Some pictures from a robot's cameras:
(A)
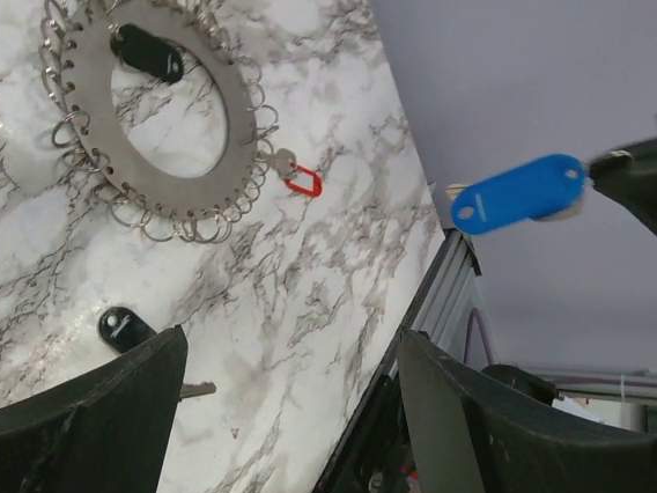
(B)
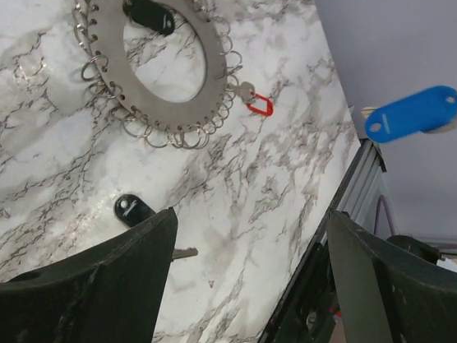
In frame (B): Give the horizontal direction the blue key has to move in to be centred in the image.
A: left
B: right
A
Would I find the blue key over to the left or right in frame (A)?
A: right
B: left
A
